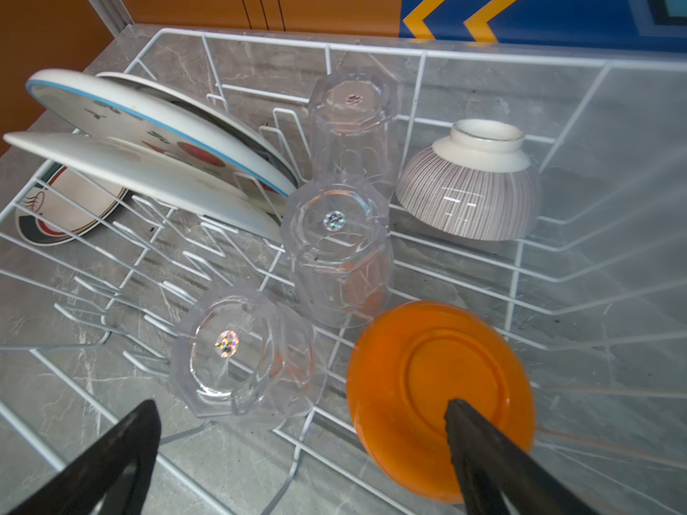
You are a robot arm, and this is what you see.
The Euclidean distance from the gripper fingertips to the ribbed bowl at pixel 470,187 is 0.19 m.
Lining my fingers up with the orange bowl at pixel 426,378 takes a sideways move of 0.07 m to the right.
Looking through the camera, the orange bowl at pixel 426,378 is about 0.16 m away.
